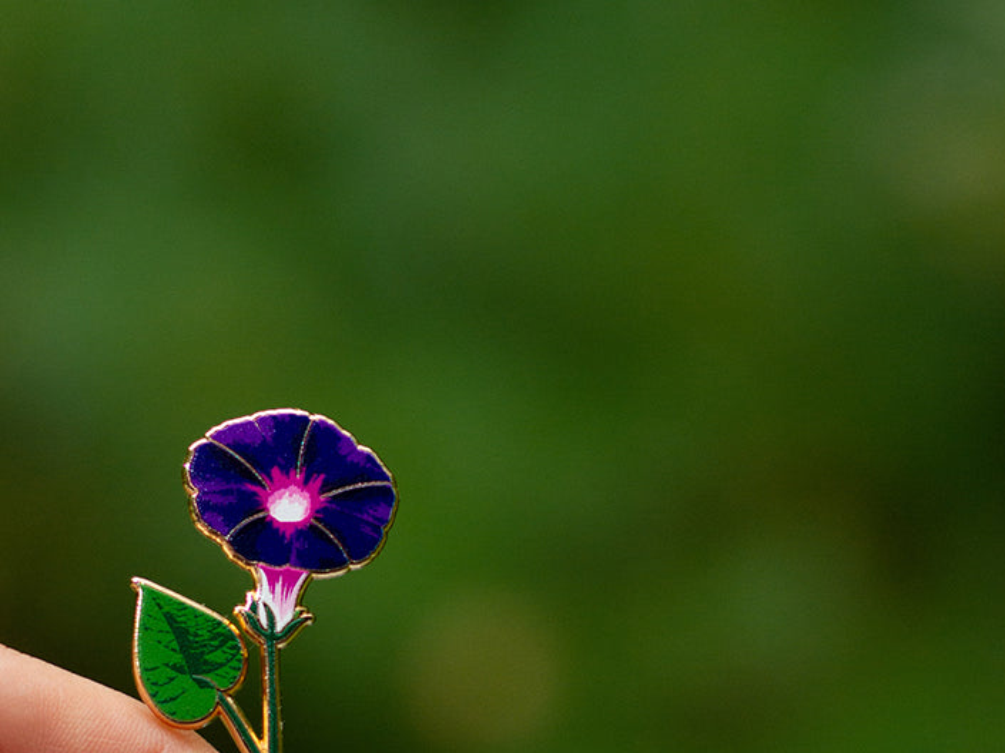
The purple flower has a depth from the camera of 8.0 in.
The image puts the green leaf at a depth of 7.9 in.
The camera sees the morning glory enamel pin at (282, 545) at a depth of 8.0 in.
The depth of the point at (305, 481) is 8.0 in.
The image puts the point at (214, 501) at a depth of 7.9 in.
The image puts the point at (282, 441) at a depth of 7.9 in.
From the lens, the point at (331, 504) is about 8.0 in away.
